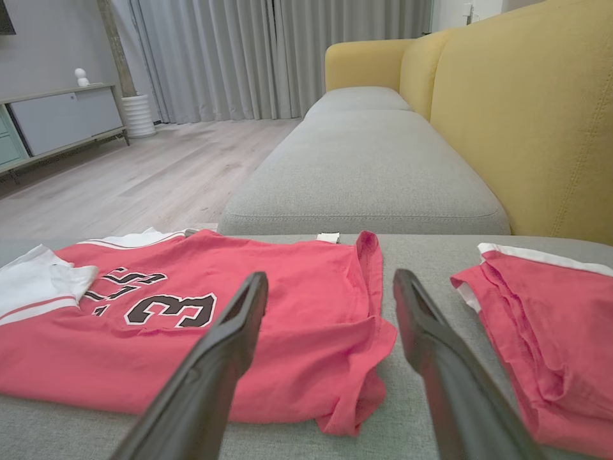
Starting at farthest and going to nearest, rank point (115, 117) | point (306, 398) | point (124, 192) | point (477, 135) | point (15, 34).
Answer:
point (115, 117) → point (15, 34) → point (124, 192) → point (477, 135) → point (306, 398)

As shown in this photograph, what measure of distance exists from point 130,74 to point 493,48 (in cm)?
334.7

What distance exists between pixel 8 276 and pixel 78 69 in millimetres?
3116

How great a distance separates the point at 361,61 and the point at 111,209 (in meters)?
2.07

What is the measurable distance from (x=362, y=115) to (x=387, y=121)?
14.4 centimetres

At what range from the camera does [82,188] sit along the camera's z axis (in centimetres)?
193.5

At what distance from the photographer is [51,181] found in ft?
7.06

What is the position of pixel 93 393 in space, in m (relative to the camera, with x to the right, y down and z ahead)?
(-0.142, 0.109, 0.206)

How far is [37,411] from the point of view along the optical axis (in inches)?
8.21

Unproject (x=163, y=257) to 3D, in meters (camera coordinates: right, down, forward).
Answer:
(-0.159, 0.031, 0.356)

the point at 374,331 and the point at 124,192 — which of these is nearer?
the point at 374,331

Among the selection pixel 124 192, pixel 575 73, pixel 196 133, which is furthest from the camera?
pixel 196 133

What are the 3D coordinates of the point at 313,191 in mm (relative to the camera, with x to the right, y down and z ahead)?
(13, -74, 616)

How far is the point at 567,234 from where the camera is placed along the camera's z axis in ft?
1.56

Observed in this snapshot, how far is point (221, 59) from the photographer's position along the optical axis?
3546mm

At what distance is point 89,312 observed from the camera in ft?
0.94

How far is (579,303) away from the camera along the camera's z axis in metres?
0.20

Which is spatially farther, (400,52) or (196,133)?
(196,133)

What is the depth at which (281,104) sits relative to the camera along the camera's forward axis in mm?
3656

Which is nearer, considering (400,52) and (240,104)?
(400,52)

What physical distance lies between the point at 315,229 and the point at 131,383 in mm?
401

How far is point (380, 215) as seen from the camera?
0.55 metres

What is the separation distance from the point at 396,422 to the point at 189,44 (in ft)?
13.64
